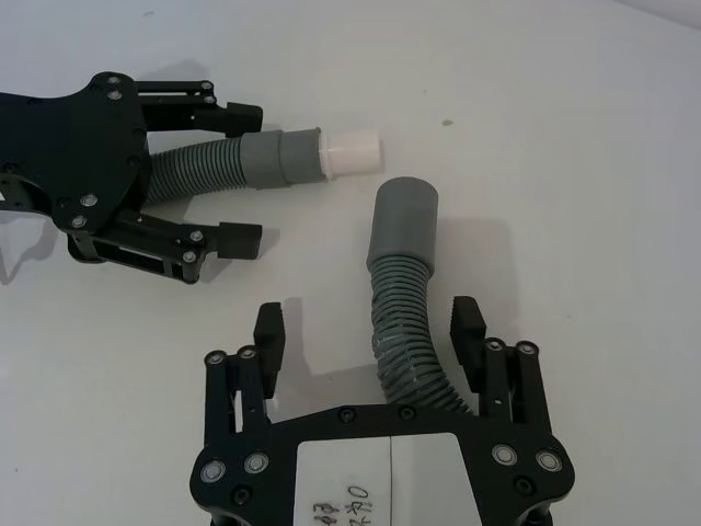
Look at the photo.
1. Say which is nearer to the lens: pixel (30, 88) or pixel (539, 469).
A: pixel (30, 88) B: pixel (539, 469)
B
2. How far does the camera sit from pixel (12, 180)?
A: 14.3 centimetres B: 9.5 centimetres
A
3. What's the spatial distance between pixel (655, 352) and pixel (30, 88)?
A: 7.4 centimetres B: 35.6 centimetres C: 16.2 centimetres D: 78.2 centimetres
B
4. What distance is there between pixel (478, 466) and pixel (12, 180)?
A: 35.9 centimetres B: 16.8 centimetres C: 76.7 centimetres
B
